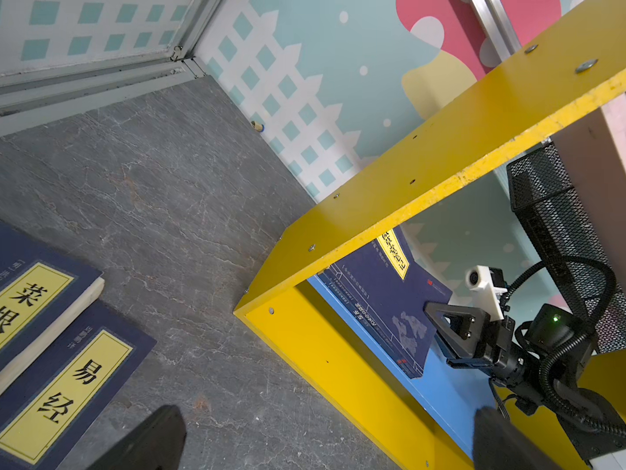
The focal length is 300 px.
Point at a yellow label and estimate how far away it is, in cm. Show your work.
Pixel: (27, 437)
Opposite edges: (50, 383), (79, 411)
Size in pixels = sqrt((79 - 50)^2 + (411 - 383)^2) = 40 px
True size ≈ 3.1 cm
Distance = focal length * true size / size in pixels = 300 * 3.1 / 40 = 23.2 cm
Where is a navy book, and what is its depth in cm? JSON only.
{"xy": [385, 289], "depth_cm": 36.5}
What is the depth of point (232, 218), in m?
0.460
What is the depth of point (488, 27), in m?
0.444
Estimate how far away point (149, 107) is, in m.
0.426
